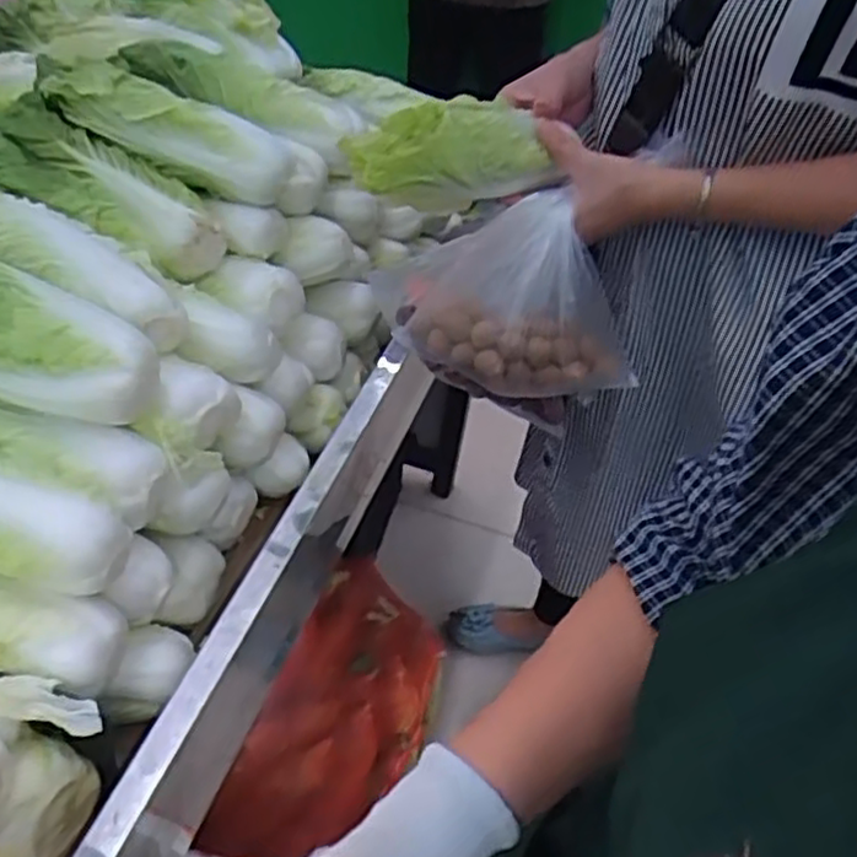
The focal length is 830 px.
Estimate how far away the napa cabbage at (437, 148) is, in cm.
70.0
